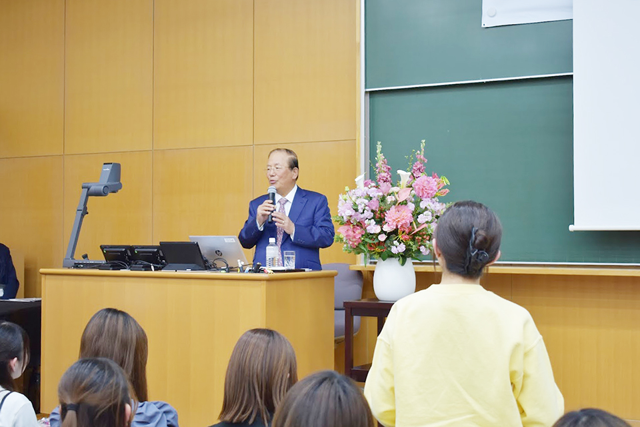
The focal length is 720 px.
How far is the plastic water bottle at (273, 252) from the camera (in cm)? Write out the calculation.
Opposite edges: (272, 237), (272, 267)
Physical size ≈ 15.8 cm
Apparent size = 267 - 237 = 30 px
Depth = focal length * physical size / apparent size = 720 * 15.8 / 30 = 379.2 cm
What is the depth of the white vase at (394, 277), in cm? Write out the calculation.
Opposite edges: (393, 257), (393, 302)
Physical size ≈ 22.6 cm
Apparent size = 302 - 257 = 45 px
Depth = focal length * physical size / apparent size = 720 * 22.6 / 45 = 361.6 cm
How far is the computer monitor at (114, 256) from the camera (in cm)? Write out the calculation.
Opposite edges: (102, 254), (132, 254)
Physical size ≈ 16.4 cm
Apparent size = 132 - 102 = 30 px
Depth = focal length * physical size / apparent size = 720 * 16.4 / 30 = 393.6 cm
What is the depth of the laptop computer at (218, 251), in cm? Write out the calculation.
Opposite edges: (189, 236), (247, 263)
Physical size ≈ 33.6 cm
Apparent size = sqrt((247 - 189)^2 + (263 - 236)^2) = 64 px
Depth = focal length * physical size / apparent size = 720 * 33.6 / 64 = 378.0 cm
